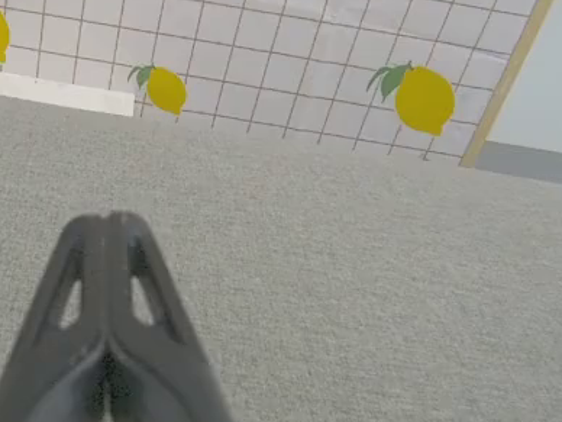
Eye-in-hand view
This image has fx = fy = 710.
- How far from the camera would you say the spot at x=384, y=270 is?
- Around 35.2 centimetres
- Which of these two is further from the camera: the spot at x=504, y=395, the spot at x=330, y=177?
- The spot at x=330, y=177
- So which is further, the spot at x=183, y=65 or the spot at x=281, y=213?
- The spot at x=183, y=65
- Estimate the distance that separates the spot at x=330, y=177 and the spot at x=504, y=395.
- Around 15.7 centimetres
